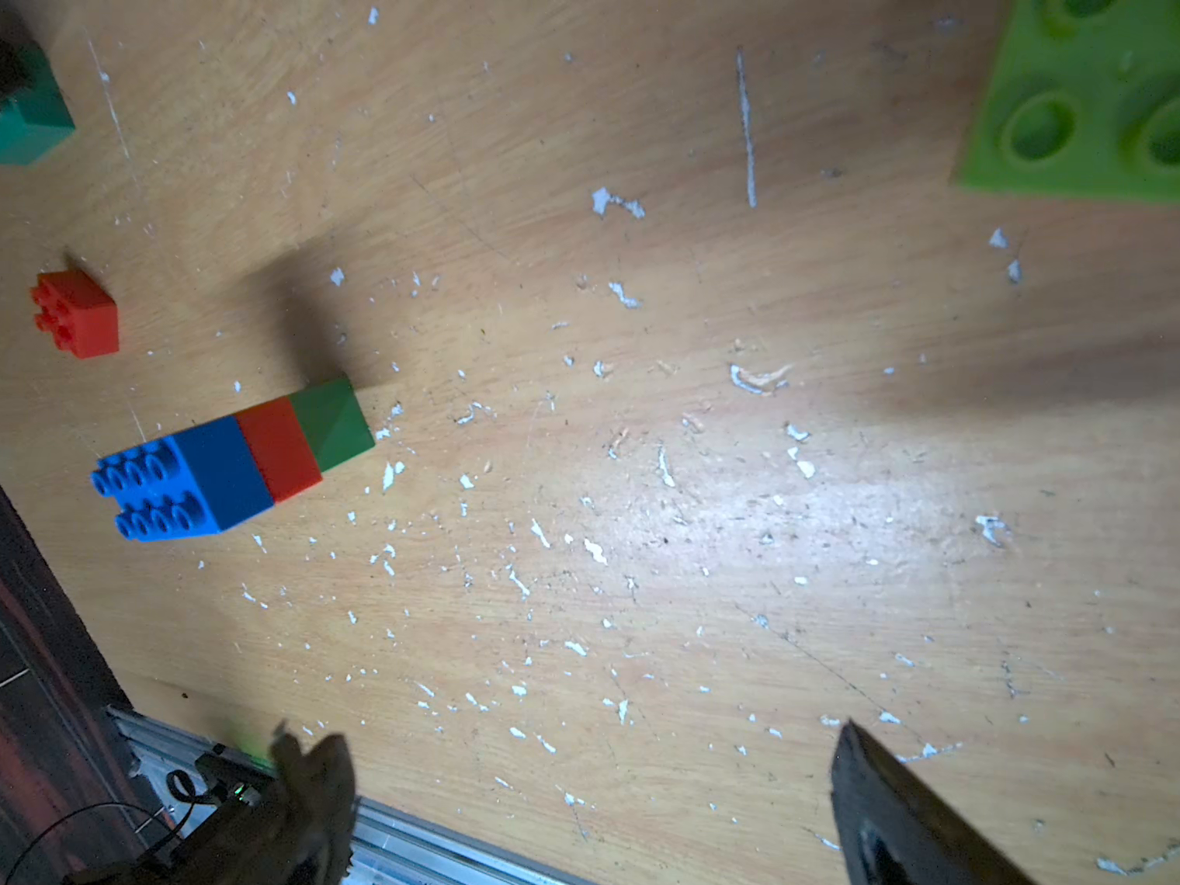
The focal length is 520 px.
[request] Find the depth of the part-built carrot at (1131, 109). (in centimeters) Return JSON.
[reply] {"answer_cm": 7.3}
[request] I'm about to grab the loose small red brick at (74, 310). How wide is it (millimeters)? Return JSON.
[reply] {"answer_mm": 45}
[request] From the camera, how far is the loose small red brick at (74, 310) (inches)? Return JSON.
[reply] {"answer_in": 10.8}
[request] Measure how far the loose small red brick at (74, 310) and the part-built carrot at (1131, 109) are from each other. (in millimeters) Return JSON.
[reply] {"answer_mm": 400}
